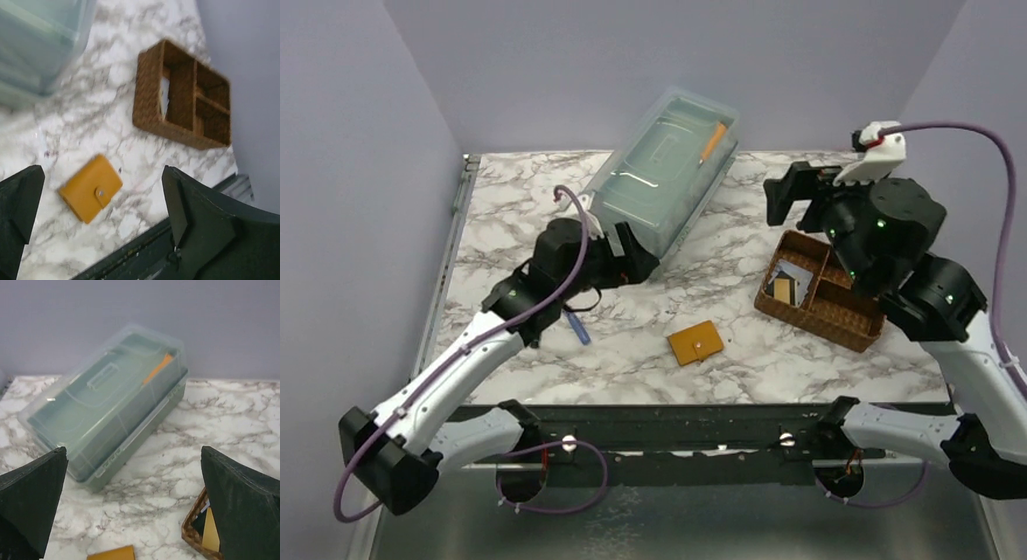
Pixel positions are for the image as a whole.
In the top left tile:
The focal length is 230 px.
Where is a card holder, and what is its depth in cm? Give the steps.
Pixel: (91, 188)
Opposite edges: (71, 208), (113, 169)
Size in pixels = √((113 − 71)² + (208 − 169)²) = 57 px
True size ≈ 10.4 cm
Depth = focal length × true size / size in pixels = 230 × 10.4 / 57 = 42.0 cm
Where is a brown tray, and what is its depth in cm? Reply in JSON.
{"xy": [151, 87], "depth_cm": 46.5}
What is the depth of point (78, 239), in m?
0.39
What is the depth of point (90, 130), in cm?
43.3
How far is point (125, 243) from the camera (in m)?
0.45
